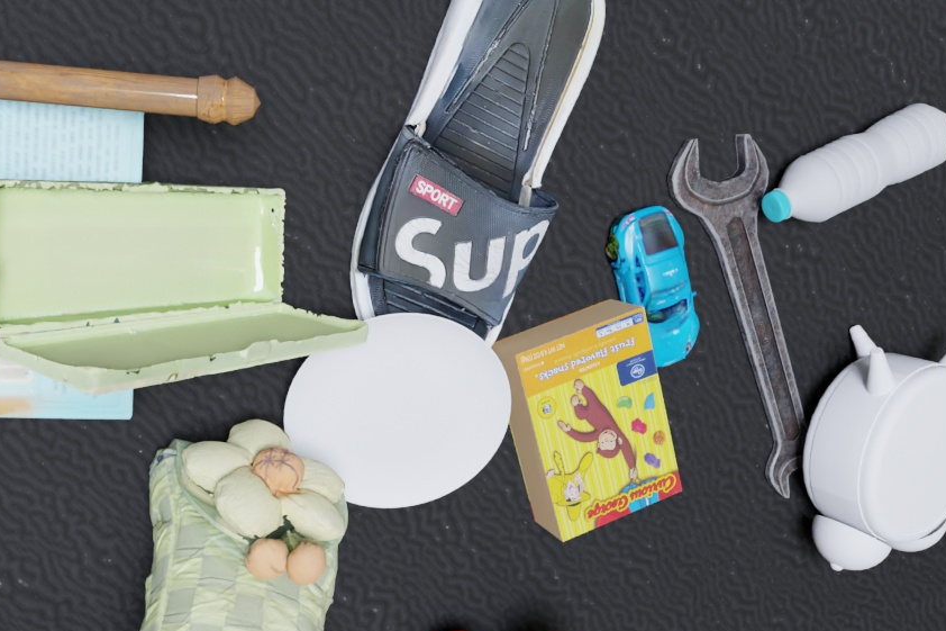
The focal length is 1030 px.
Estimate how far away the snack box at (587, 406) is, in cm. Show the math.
Endpoints: (564, 315), (610, 522)
True size ~ 13.4 cm
Size in pixels = sqrt((610 - 564)**2 + (522 - 315)**2) = 212 px
Distance from the camera = focal length * true size / size in pixels = 1030 * 13.4 / 212 = 65.1 cm
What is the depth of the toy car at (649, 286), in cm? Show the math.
Endpoints: (634, 210), (680, 361)
True size ~ 10.0 cm
Size in pixels = sqrt((680 - 634)**2 + (361 - 210)**2) = 158 px
Distance from the camera = focal length * true size / size in pixels = 1030 * 10.0 / 158 = 65.2 cm
